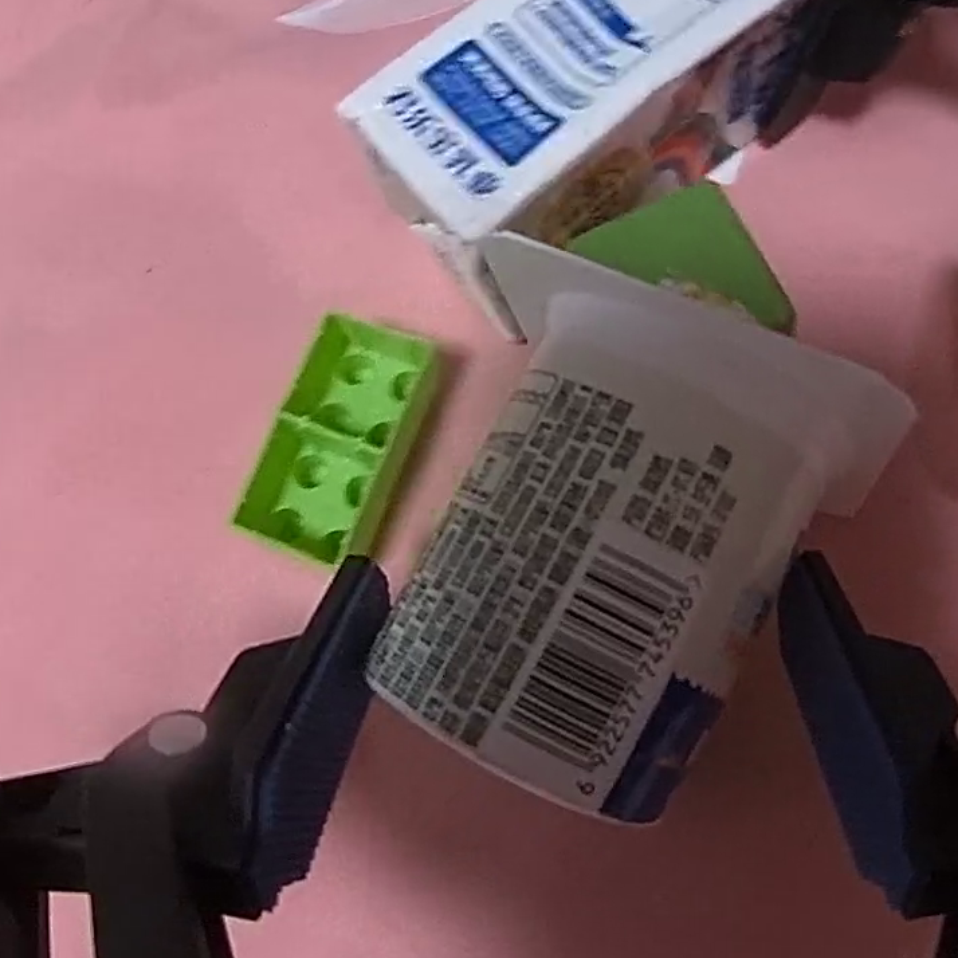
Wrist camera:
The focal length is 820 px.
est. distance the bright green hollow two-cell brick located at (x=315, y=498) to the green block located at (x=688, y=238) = 0.077 m
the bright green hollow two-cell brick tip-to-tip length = 0.042 m
